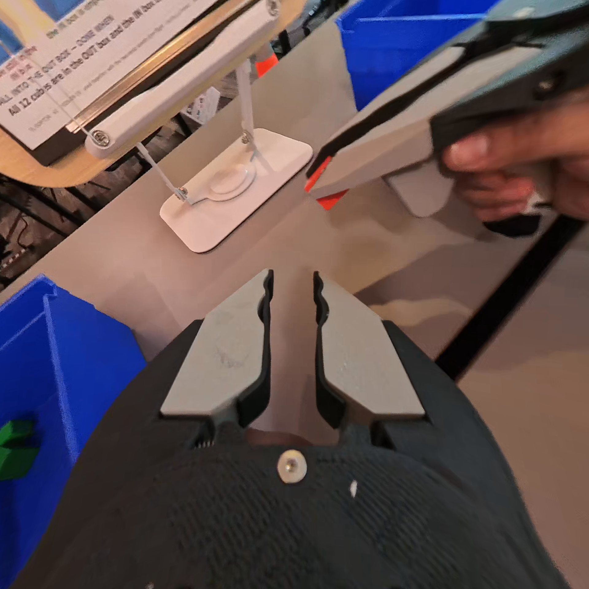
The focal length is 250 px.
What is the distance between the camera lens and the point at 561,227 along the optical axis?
0.687ft

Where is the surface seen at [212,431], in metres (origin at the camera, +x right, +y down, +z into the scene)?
(-0.021, 0.036, 0.064)

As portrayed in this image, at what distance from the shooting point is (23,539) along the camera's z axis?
220 millimetres

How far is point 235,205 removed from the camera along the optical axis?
1.140 feet

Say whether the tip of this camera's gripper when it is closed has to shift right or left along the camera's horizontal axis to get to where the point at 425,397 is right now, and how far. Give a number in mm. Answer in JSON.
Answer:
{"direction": "right", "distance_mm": 36}

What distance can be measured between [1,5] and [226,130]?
1.069ft

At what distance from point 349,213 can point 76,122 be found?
25.1 centimetres

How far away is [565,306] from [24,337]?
0.46 metres

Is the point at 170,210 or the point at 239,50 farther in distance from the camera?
the point at 170,210

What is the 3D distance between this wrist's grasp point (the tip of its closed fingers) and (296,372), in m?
0.11

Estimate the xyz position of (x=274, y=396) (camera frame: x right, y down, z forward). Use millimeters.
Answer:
(-17, 89, 214)

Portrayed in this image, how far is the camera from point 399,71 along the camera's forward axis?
0.907ft

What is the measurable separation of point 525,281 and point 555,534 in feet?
0.53

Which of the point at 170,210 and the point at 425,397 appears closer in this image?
the point at 425,397

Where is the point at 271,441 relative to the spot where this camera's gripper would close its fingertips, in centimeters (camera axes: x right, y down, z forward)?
(-1.9, 13.3, 4.6)

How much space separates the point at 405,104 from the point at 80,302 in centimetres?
31.5

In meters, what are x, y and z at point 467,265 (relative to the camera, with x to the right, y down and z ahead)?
(0.150, -0.026, 0.215)

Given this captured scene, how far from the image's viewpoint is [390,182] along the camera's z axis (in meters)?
0.13

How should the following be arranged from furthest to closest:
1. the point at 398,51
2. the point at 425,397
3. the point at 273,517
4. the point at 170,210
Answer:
1. the point at 170,210
2. the point at 398,51
3. the point at 425,397
4. the point at 273,517

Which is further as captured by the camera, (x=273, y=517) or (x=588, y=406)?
(x=588, y=406)

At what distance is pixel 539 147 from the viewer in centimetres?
10.8

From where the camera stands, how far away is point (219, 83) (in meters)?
2.65

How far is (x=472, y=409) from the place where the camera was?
0.210 ft

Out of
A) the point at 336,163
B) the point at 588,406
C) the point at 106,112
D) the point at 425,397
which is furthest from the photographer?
the point at 106,112

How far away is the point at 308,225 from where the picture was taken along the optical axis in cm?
29.4

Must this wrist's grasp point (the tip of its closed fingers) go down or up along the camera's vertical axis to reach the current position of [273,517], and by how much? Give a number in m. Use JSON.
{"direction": "down", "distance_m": 0.054}
